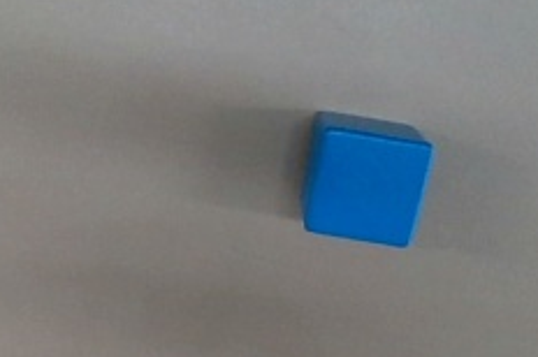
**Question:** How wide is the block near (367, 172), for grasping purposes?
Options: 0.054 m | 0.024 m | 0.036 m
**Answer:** 0.054 m

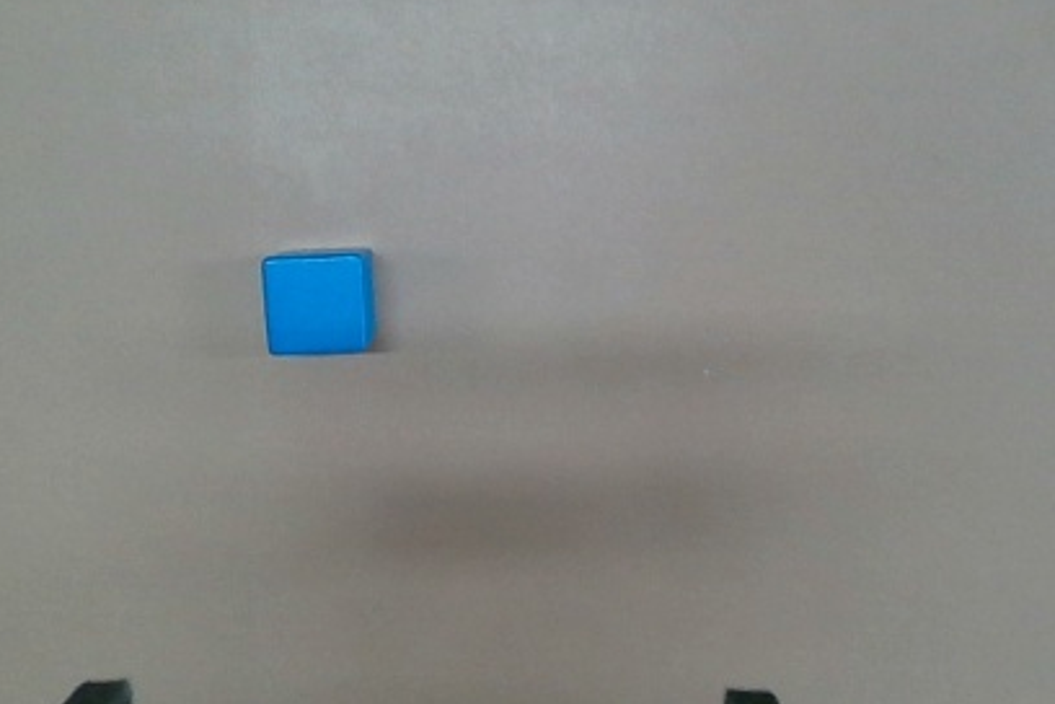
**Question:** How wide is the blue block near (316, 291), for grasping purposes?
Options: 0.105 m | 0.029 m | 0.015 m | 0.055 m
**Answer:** 0.055 m

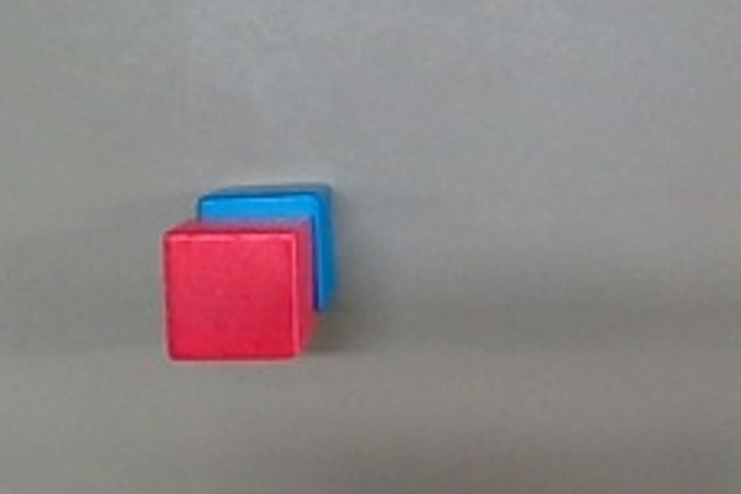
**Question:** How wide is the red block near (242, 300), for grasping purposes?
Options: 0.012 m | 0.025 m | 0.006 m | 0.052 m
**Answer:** 0.052 m

